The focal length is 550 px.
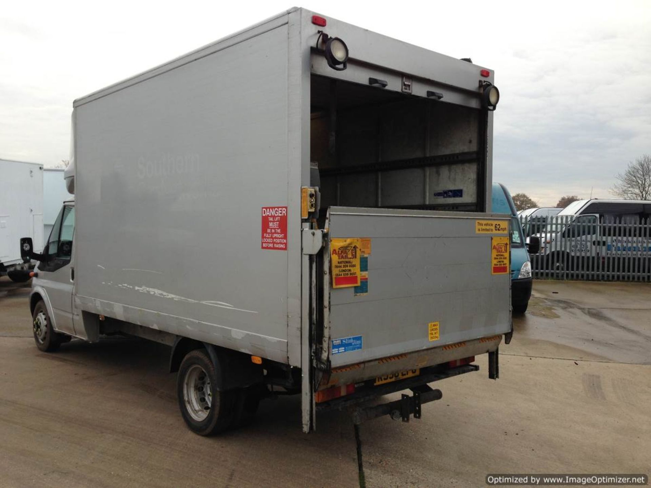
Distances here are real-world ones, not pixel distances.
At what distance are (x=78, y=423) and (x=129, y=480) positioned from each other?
1.37 m

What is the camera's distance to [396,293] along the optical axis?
158 inches

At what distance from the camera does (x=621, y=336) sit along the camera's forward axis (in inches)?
361

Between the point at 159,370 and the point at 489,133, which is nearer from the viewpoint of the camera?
the point at 489,133

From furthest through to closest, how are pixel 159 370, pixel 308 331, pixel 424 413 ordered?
pixel 159 370 > pixel 424 413 > pixel 308 331

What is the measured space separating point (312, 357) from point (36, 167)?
13637mm

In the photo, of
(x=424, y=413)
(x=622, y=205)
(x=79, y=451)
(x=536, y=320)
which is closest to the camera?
(x=79, y=451)

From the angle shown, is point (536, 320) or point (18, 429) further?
point (536, 320)

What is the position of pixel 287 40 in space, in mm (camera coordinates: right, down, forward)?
(-255, -1374, 3742)

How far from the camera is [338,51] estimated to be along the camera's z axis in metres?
3.71

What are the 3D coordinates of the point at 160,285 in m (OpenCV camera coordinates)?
(-1.46, 0.37, 4.89)

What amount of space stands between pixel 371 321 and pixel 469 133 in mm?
2406

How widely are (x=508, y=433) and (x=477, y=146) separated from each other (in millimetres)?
2633

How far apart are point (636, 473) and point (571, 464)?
0.47 m

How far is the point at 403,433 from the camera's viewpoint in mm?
4871

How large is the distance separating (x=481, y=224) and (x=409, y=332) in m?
1.22

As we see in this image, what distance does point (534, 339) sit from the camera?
866cm

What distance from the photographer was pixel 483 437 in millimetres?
4824

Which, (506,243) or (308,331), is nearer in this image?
(308,331)

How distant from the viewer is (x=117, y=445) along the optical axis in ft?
14.9

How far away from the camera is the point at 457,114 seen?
535cm

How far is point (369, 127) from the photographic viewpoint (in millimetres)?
6203

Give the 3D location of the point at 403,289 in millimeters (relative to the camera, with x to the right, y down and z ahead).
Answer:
(576, 332, 4066)
